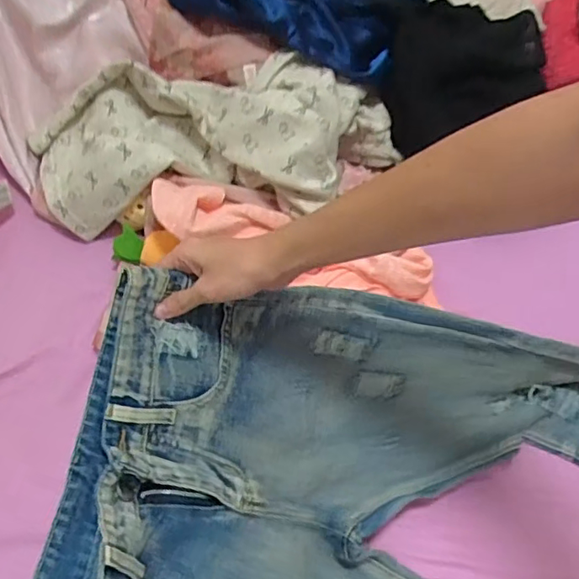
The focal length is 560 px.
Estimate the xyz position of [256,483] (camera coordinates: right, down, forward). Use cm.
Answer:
(-3.1, 18.3, 53.1)

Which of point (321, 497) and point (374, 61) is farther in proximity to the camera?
point (374, 61)

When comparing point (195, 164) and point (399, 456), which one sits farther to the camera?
point (195, 164)

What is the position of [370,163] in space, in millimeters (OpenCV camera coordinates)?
(110, -170, 764)

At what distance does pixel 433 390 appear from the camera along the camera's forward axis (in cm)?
65.6

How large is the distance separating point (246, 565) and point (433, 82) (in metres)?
0.609

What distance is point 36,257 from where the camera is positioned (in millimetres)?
742

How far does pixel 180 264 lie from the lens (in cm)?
48.2

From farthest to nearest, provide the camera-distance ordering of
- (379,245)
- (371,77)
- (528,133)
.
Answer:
(371,77) → (379,245) → (528,133)

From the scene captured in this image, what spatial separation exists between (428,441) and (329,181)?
1.080 ft

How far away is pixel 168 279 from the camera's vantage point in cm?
47.3

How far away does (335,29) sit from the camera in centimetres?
71.7

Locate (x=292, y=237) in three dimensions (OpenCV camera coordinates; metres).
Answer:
(0.002, -0.039, 0.429)

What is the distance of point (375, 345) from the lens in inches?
23.68

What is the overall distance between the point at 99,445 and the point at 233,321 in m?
0.158

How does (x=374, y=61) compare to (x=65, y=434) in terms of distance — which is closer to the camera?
(x=65, y=434)

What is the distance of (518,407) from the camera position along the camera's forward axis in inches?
25.89

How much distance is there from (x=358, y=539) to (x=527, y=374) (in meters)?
0.270

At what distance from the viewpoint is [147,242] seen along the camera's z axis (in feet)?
2.309

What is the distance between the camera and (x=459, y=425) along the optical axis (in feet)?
2.203

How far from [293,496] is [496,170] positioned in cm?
36.8

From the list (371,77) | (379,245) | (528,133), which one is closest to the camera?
(528,133)

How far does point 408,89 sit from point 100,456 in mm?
578
